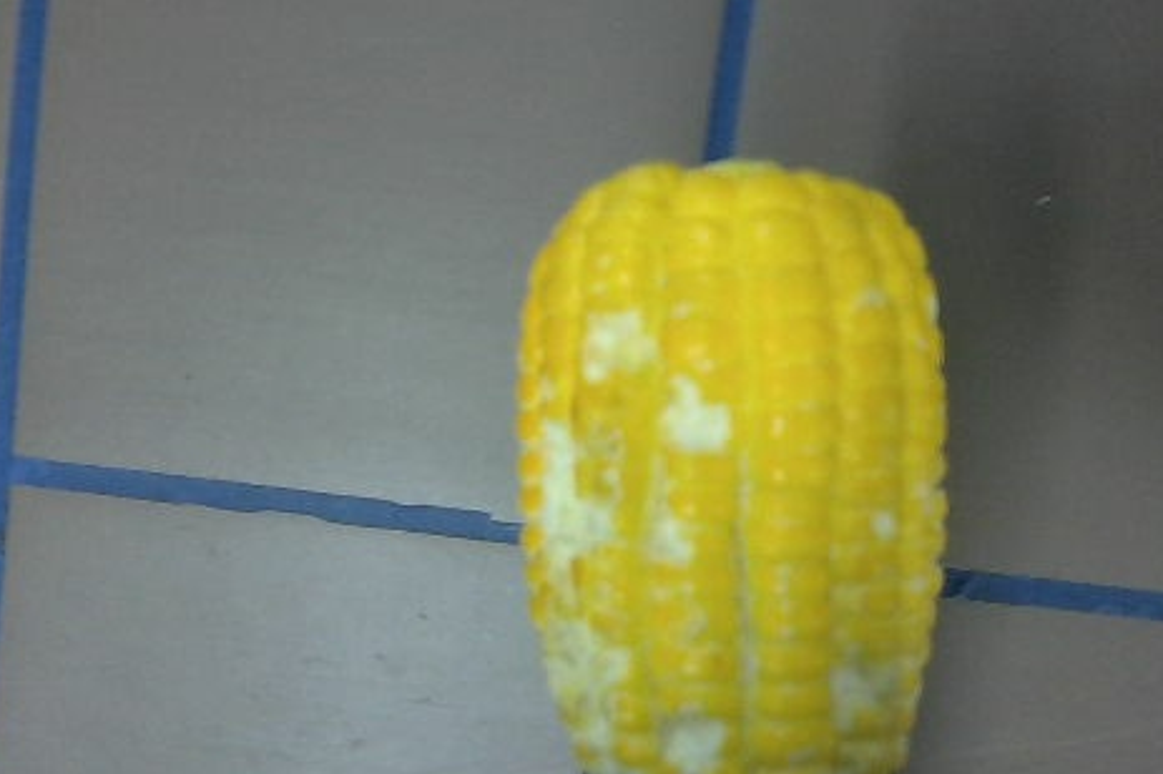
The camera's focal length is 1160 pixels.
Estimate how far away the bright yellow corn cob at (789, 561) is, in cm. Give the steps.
Real size: about 4.2 cm
Edges: (528, 561), (935, 561)
Apparent size = 935 - 528 = 407 px
Depth = focal length * real size / apparent size = 1160 * 4.2 / 407 = 12.0 cm
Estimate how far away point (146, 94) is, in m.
0.399
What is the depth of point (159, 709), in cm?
41.6
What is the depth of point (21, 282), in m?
0.407
